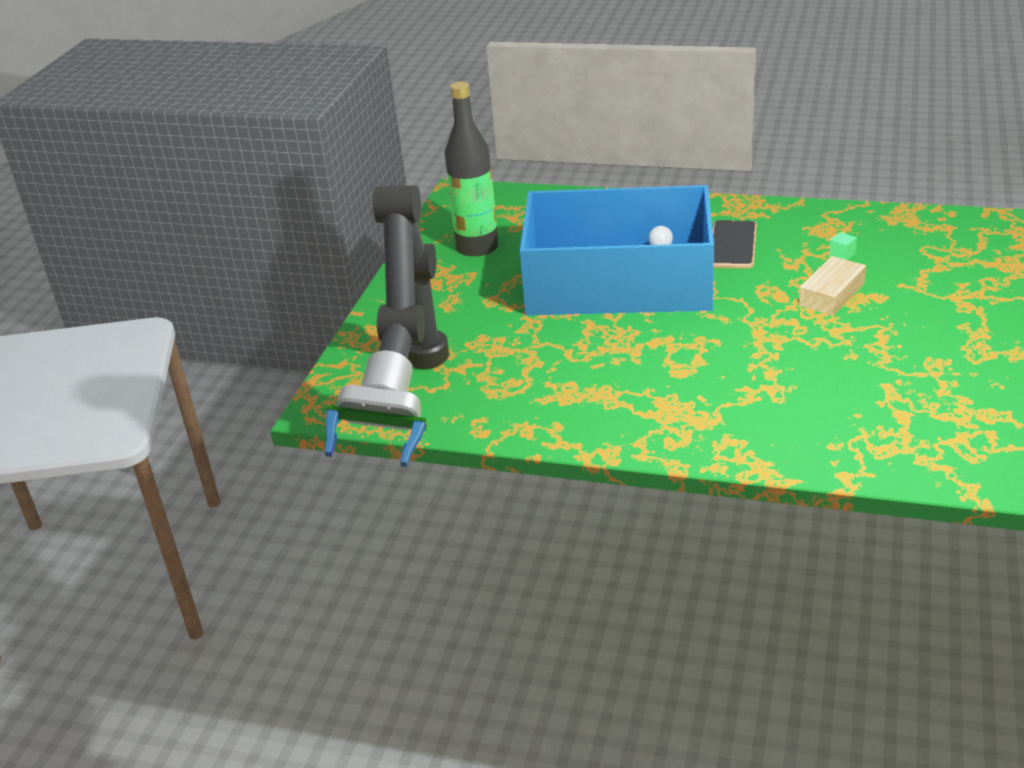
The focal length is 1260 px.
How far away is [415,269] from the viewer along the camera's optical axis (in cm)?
183.8

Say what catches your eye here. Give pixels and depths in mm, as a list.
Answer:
- bottle [470,180]: 2121 mm
- block [832,285]: 1974 mm

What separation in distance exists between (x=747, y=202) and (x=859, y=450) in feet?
2.38

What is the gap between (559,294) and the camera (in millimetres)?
2011

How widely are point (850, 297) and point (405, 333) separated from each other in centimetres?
74.5

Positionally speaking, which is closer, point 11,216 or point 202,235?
point 202,235

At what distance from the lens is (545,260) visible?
1976 millimetres

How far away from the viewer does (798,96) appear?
4.15 meters

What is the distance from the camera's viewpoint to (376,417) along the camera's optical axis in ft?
5.39

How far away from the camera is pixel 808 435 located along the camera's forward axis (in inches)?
68.25

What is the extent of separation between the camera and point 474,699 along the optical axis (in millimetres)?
2202

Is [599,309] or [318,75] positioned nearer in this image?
[599,309]

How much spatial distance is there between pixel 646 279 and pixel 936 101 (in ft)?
8.08

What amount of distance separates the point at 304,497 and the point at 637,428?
1.11 m

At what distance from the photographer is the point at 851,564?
94.28 inches

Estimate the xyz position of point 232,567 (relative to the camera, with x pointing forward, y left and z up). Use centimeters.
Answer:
(252.5, 56.0, -36.8)

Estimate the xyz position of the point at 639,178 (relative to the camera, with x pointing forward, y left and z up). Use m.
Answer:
(3.761, -0.381, 0.614)

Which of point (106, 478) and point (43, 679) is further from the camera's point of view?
point (106, 478)
